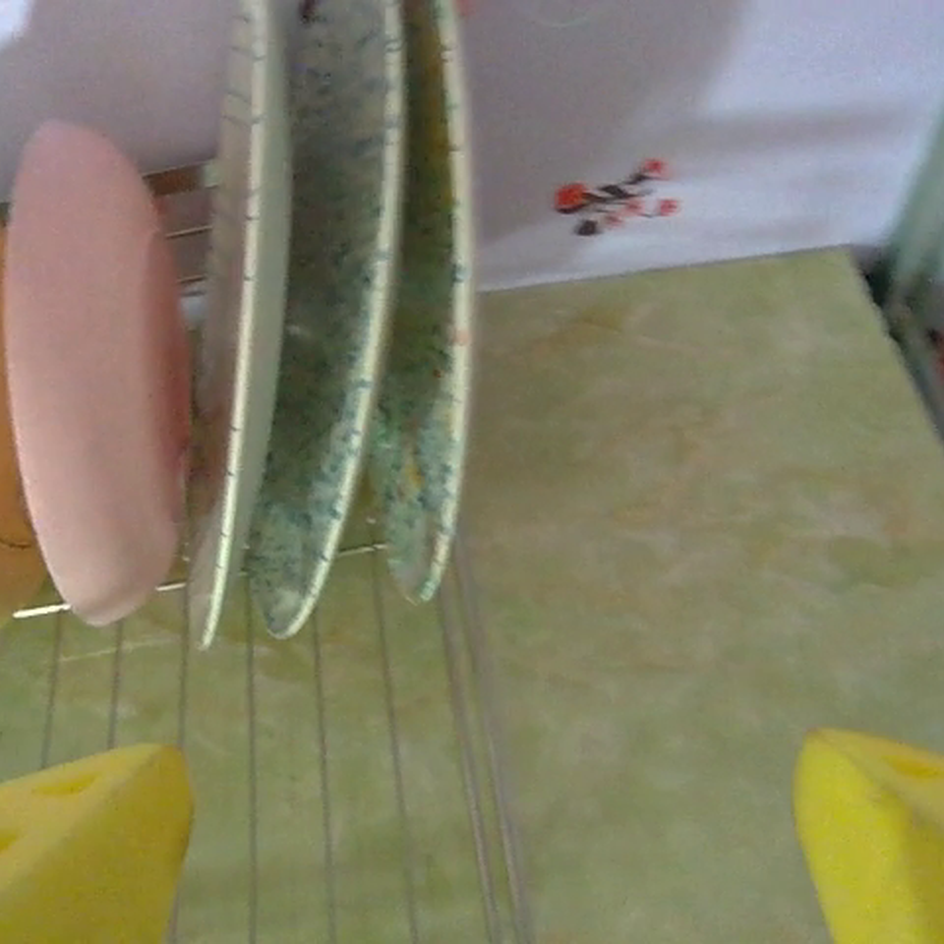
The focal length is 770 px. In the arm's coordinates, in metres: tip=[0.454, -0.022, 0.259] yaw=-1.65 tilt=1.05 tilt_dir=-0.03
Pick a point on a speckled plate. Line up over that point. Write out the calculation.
Speckled plate: pixel (435, 128)
Spot straight below the gripper: (554, 928)
Error right in the picture ≈ -0.010 m
Error up in the picture ≈ 0.146 m
Picture right, in the arm's axes = (cos(yaw), sin(yaw)) = (cos(-1.65), sin(-1.65)) = (-0.079, -0.997)
Picture up, in the arm's axes = (-sin(yaw), cos(yaw)) = (0.997, -0.079)
Move = error right × picture right + error up × picture up = -0.010 × (-0.079, -0.997) + 0.146 × (0.997, -0.079) = (0.146, -0.002) m
Goal = tip + move = (0.454, -0.022) + (0.146, -0.002) = (0.600, -0.024) m
Distance to move = √(0.146² + (-0.002)²) = 0.146 m
Lined up before moving (within 0.02 m)? 0.146 ≥ 0.02, so no
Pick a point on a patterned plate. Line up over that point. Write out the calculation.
Patterned plate: pixel (256, 113)
Spot straight below the gripper: (554, 928)
Error right in the picture ≈ -0.053 m
Error up in the picture ≈ 0.154 m
Picture right, in the arm's axes = (cos(yaw), sin(yaw)) = (cos(-1.65), sin(-1.65)) = (-0.079, -0.997)
Picture up, in the arm's axes = (-sin(yaw), cos(yaw)) = (0.997, -0.079)
Move = error right × picture right + error up × picture up = -0.053 × (-0.079, -0.997) + 0.154 × (0.997, -0.079) = (0.158, 0.041) m
Goal = tip + move = (0.454, -0.022) + (0.158, 0.041) = (0.612, 0.019) m
Distance to move = √(0.158² + 0.041²) = 0.163 m
Lined up before moving (within 0.02 m)? 0.163 ≥ 0.02, so no
